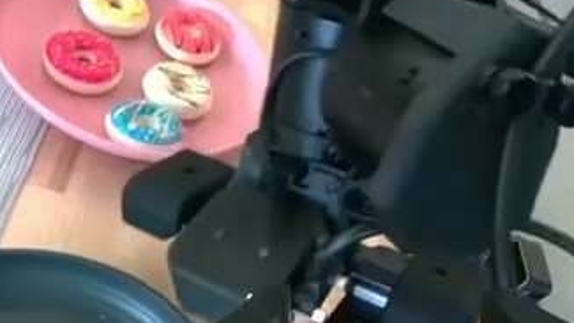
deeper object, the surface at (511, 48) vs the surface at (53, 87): The surface at (53, 87).
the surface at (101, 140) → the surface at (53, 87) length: 6.3 cm.
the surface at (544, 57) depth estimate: 16.6 cm.
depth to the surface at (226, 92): 46.0 cm.
